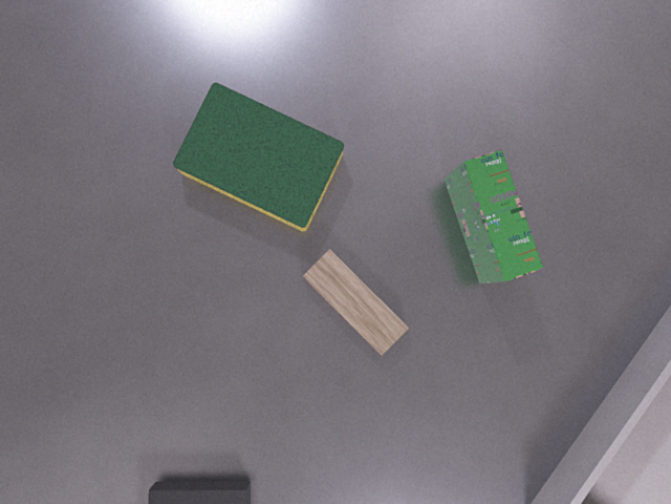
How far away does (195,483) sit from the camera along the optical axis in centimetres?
49.2

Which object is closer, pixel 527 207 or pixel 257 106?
pixel 257 106

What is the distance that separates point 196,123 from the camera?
486 millimetres

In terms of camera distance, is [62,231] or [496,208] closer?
[496,208]

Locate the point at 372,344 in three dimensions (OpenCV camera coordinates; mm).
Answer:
(28, 71, 493)

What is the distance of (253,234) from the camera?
0.51 meters

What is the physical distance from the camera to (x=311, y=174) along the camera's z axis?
48.6cm

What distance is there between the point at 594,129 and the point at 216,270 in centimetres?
32.7

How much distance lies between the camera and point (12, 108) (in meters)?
0.52

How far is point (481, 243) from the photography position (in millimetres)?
472

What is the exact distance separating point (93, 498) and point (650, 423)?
1.435ft

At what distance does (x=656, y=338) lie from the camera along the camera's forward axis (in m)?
0.50

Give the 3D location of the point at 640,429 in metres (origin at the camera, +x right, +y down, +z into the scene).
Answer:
(0.240, 0.140, 0.509)

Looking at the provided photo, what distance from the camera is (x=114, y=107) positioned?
20.37 inches

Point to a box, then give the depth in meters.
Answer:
(493, 218), 0.449 meters

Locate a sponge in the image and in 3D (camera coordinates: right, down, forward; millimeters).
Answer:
[259,156], at (-57, -71, 486)

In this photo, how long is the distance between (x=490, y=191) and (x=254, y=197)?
172mm

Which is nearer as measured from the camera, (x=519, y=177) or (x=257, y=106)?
(x=257, y=106)

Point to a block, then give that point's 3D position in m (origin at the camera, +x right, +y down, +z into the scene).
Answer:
(355,301), at (0.016, 0.038, 0.495)

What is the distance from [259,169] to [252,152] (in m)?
0.01
